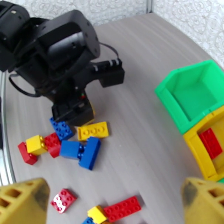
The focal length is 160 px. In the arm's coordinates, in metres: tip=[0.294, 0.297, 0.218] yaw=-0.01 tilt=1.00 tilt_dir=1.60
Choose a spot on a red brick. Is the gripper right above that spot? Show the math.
Red brick: pixel (210, 143)
Where the gripper would land: (124, 192)
Gap right in the image ≈ 0.187 m
Gap up in the image ≈ 0.081 m
Image right, in the arm's axes = (cos(yaw), sin(yaw)) = (cos(-0.01), sin(-0.01)) = (1.000, -0.010)
Image up, in the arm's axes = (-sin(yaw), cos(yaw)) = (0.010, 1.000)
Move = gap right · image right + gap up · image up = 0.187 · (1.000, -0.010) + 0.081 · (0.010, 1.000) = (0.188, 0.079) m
Goal = tip + move = (0.294, 0.297) + (0.188, 0.079) = (0.482, 0.376) m
Length of the move = √(0.188² + 0.079²) = 0.204 m
Lined up (within 0.02 m)? 0.204 ≥ 0.02, so no
